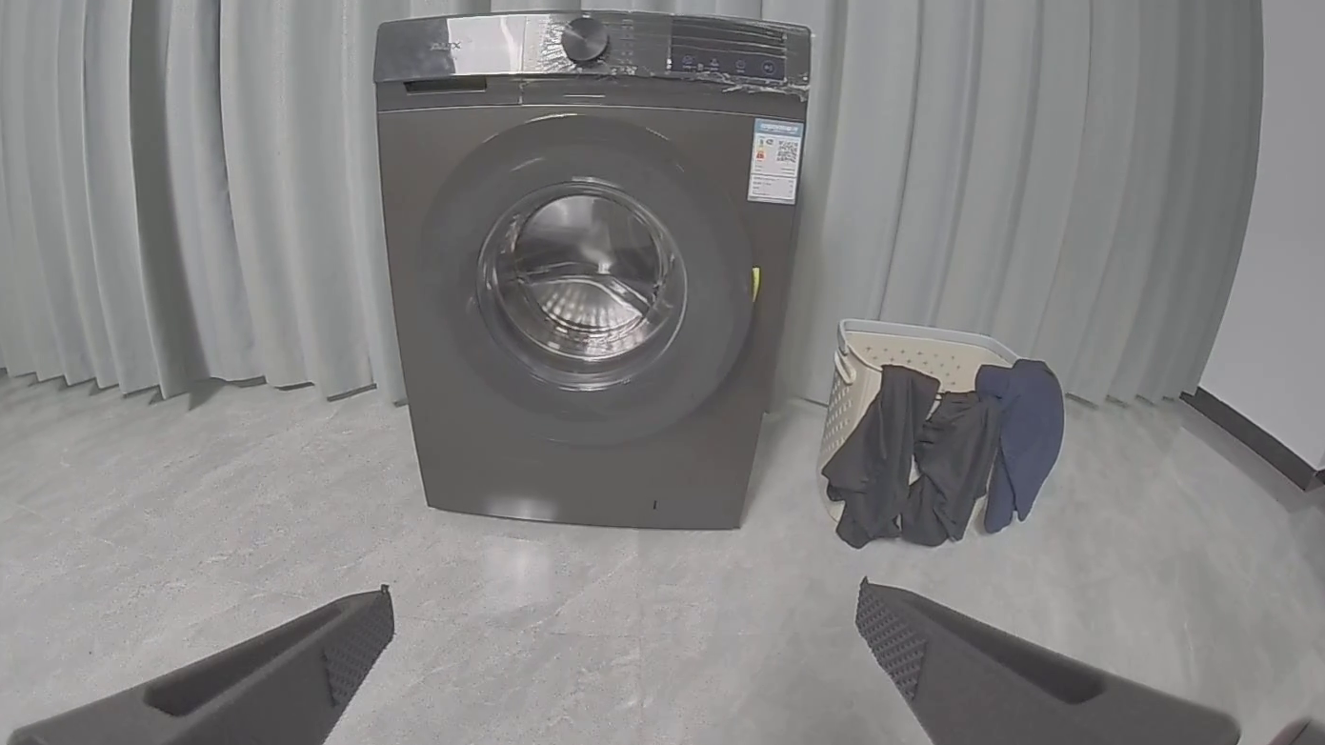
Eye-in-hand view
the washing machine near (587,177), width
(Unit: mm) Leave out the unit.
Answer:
593
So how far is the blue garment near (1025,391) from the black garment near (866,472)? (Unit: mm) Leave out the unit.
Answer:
325
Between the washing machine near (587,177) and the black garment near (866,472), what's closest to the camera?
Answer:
washing machine
